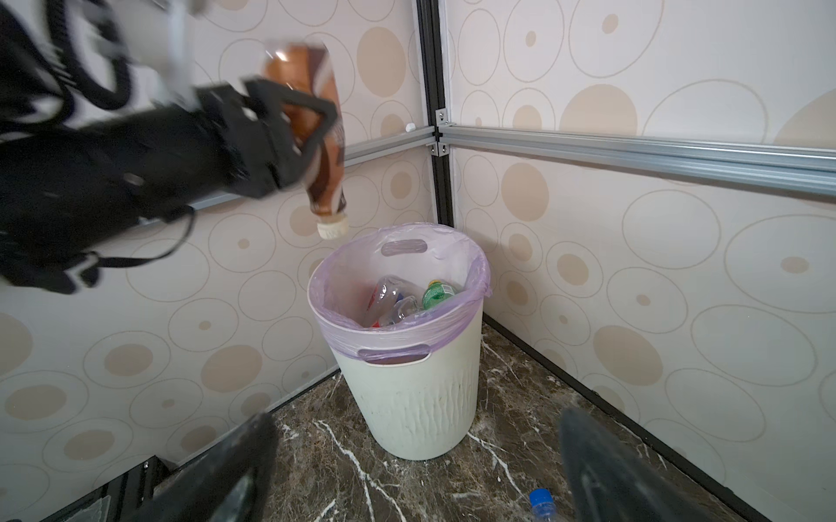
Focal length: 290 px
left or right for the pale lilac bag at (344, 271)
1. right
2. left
2
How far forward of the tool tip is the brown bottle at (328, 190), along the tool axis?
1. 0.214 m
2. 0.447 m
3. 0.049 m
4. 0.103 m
1
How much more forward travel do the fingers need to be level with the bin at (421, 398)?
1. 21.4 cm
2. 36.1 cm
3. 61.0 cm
1
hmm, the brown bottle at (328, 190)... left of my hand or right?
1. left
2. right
1
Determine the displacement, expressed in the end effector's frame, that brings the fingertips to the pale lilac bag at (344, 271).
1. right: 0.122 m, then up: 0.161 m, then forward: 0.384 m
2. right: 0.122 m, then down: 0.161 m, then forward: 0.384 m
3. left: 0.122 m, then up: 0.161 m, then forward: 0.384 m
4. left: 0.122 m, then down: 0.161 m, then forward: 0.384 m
4
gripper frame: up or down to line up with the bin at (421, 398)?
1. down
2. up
1
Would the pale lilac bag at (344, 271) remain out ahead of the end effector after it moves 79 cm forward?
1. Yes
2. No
2
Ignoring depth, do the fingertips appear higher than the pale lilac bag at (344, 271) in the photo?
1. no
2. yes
1
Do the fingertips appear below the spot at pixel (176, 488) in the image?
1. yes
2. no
2
